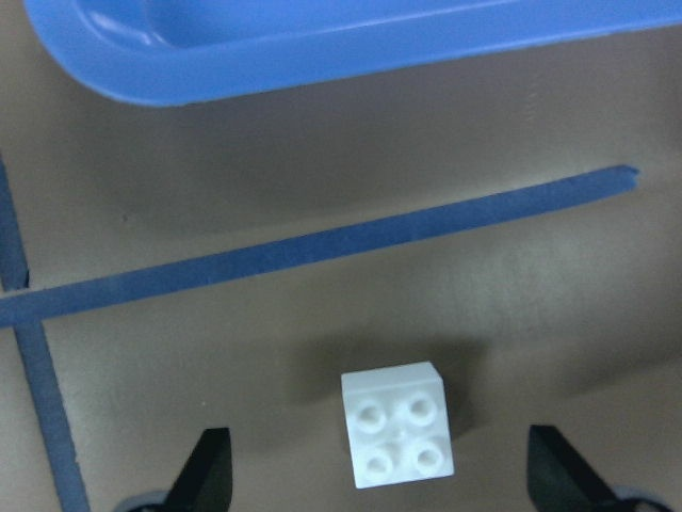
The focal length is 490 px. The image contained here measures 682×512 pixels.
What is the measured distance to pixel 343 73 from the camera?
136mm

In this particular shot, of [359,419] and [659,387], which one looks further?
[659,387]

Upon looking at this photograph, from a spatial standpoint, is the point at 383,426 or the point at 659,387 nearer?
the point at 383,426

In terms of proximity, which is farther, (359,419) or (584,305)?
(584,305)

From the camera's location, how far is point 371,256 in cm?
17.4

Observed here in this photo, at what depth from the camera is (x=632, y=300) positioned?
178 millimetres

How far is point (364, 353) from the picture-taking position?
17.6 cm

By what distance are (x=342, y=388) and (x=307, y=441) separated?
3.1cm

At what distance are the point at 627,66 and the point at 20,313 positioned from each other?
9.02 inches

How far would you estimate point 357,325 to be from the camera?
0.576ft

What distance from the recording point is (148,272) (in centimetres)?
17.2

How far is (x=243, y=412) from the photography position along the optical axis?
0.177 metres

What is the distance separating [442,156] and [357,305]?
0.060 metres

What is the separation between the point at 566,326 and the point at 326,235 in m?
0.092

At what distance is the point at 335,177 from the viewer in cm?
17.2

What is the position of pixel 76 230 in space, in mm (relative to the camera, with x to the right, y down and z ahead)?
(-93, -8, 171)

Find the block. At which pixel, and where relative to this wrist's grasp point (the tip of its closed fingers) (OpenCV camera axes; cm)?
[396,436], offset (0.4, -0.1, -0.4)

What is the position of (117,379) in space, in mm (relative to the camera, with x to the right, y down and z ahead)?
(-81, 44, 174)
